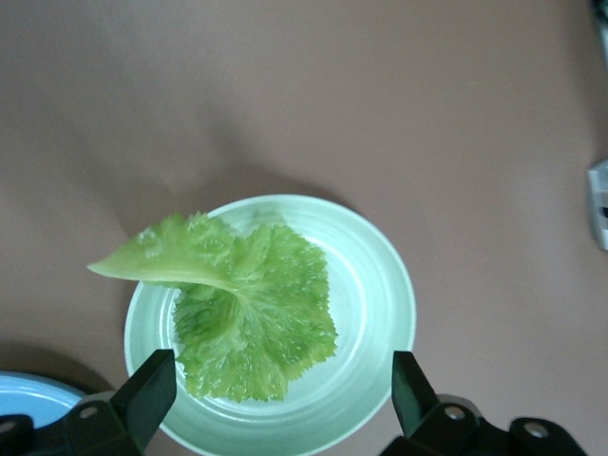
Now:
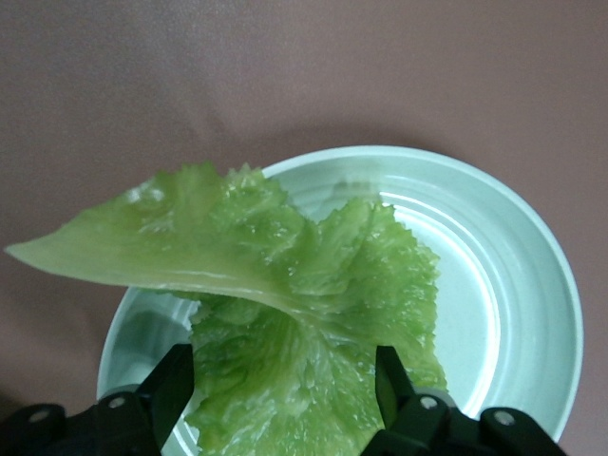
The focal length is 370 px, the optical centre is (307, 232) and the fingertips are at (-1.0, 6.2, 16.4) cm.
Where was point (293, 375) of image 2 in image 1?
[235, 326]
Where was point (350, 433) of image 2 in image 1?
[277, 362]
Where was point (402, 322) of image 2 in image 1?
[305, 294]
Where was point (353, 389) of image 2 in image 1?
[280, 338]
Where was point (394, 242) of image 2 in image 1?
[295, 246]
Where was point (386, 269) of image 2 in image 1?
[291, 262]
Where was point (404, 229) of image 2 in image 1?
[300, 237]
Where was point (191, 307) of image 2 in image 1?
[175, 293]
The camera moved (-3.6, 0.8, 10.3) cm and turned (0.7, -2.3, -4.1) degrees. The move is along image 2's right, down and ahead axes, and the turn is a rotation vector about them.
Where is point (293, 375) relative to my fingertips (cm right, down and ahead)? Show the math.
In image 1: (235, 326)
Lens distortion: small
Corrected for the turn = (235, 326) rotated by (-0.7, 2.3, 4.1) degrees = (243, 325)
Parallax in x = 243 - 293 = -50 px
Pixels from centre = 243 - 307 = -64 px
Depth = (focal length * move right - pixels from centre * move ahead) / parallax = (370 * (-3.6) - (-64) * 10.3) / (-50) = (-1332 - (-659.2)) / (-50) = -672.8 / (-50) = 13.5 cm
Right of the camera = (x - centre x) * depth / focal length = (293 - 307) * 13.5 / 370 = -0.5 cm
Down from the camera = (y - centre y) * depth / focal length = (375 - 232) * 13.5 / 370 = 5.2 cm
From the fingertips = (right, down, depth) - fingertips = (-0.5, 5.2, 13.5) - (-1.0, 6.2, 16.4) = (0.5, -1.0, -2.9) cm
Between the fingers? maybe
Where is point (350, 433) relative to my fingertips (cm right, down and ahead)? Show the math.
In image 1: (277, 362)
Lens distortion: small
Corrected for the turn = (277, 362) rotated by (-0.7, 2.3, 4.1) degrees = (282, 365)
Parallax in x = 282 - 350 = -68 px
Pixels from centre = 282 - 307 = -25 px
Depth = (focal length * move right - pixels from centre * move ahead) / parallax = (370 * (-3.6) - (-25) * 10.3) / (-68) = (-1332 - (-257.5)) / (-68) = -1074.5 / (-68) = 15.8 cm
Right of the camera: about 1.8 cm
Down from the camera: about 8.8 cm
From the fingertips = (right, down, depth) - fingertips = (1.8, 8.8, 15.8) - (-1.0, 6.2, 16.4) = (2.8, 2.6, -0.6) cm
Between the fingers? no
